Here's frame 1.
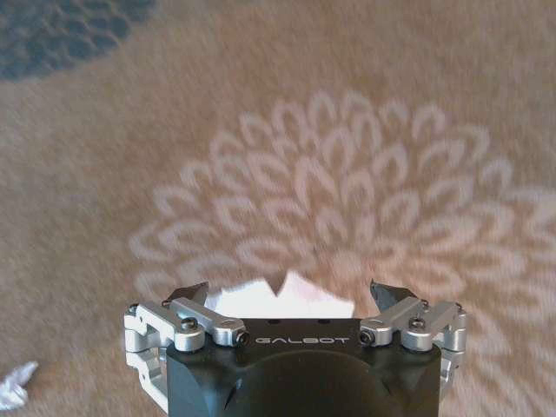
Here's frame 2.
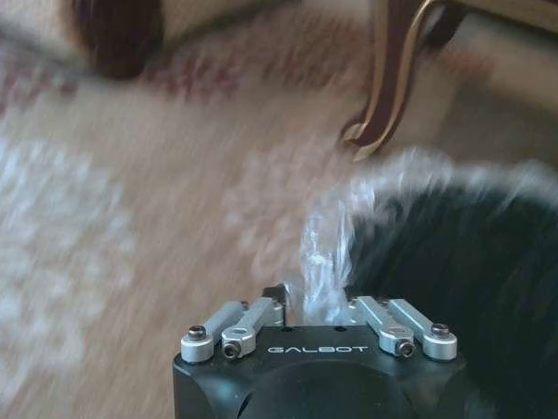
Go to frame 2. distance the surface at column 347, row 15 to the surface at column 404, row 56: 0.804 meters
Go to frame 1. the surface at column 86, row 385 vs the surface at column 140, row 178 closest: the surface at column 86, row 385
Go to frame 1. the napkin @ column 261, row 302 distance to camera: 0.327 meters
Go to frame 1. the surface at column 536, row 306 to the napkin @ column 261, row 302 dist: 0.256 meters
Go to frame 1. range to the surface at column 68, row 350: 0.328 meters
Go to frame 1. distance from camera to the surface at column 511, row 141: 0.378 meters
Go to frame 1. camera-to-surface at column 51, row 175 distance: 0.409 meters
